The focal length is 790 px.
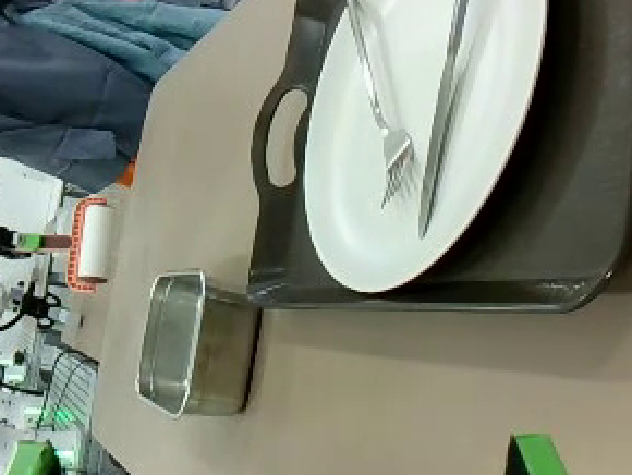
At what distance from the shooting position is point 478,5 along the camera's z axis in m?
0.427

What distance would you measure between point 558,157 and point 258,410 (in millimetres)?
354

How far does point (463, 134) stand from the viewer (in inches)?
16.47

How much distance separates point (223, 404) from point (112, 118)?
1.323 metres

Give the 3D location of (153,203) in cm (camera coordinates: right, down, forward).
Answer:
(-23.4, -4.9, 112.4)

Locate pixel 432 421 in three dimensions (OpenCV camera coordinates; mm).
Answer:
(63, 99, 414)

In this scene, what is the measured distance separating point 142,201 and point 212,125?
1.004 feet

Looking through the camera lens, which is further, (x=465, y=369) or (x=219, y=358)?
(x=219, y=358)

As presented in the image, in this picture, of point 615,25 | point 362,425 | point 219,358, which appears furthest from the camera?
point 219,358

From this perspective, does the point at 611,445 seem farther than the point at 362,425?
No

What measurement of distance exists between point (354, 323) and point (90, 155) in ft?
4.605

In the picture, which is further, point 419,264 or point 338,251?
point 338,251

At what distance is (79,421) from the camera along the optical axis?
87.91 inches

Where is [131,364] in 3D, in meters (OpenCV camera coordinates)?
(-0.250, 0.173, 1.046)

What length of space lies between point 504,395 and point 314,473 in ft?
0.637

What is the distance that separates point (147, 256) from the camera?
109.3 cm

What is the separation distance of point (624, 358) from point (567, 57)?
0.152 m

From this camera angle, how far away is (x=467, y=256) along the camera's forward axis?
1.362 ft

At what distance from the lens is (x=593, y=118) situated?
0.347 meters

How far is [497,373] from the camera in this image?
1.234 feet

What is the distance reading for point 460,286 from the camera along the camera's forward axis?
413 millimetres

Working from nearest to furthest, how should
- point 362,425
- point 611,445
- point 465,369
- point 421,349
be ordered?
1. point 611,445
2. point 465,369
3. point 421,349
4. point 362,425

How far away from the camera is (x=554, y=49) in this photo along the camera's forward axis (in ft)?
1.248
